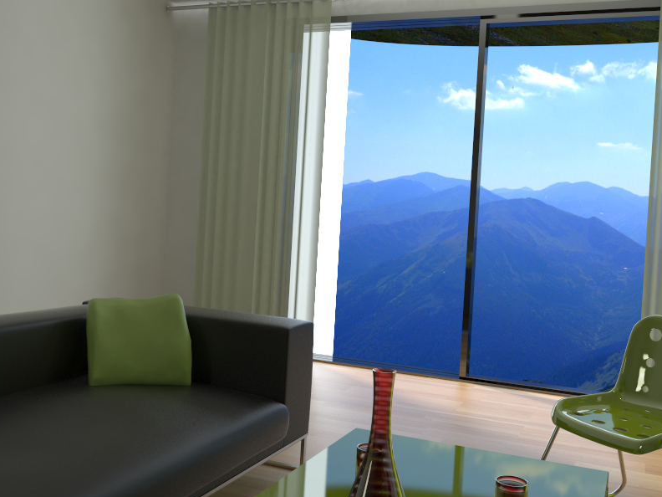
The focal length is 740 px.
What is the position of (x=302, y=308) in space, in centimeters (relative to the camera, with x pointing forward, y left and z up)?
(526, 20, -42)

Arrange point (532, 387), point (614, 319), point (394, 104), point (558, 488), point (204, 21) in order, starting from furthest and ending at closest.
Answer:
point (394, 104) > point (614, 319) > point (204, 21) > point (532, 387) > point (558, 488)

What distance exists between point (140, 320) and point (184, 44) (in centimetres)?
345

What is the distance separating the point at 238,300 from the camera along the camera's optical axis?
5.46m

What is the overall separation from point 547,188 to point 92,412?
9.26 metres

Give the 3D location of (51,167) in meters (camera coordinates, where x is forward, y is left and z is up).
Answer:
(4.71, 1.77, 0.51)

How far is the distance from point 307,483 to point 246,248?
3.55 m

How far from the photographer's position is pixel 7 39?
14.1ft

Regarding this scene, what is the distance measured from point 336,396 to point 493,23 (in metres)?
2.62

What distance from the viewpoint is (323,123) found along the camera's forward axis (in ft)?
16.9

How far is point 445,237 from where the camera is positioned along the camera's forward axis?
11.1m

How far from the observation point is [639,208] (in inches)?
402

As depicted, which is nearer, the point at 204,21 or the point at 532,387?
the point at 532,387

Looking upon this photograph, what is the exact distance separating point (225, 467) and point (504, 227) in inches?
355

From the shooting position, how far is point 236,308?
546 cm

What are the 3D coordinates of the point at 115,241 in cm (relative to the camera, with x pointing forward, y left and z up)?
(533, 154, 5)

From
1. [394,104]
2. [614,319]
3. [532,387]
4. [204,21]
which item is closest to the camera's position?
[532,387]

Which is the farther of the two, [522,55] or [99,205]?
[522,55]

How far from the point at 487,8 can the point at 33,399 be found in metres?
3.72

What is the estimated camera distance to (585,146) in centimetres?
1049

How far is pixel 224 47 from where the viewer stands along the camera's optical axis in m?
5.51

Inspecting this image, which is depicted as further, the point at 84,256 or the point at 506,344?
the point at 506,344

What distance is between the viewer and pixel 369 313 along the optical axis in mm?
11193
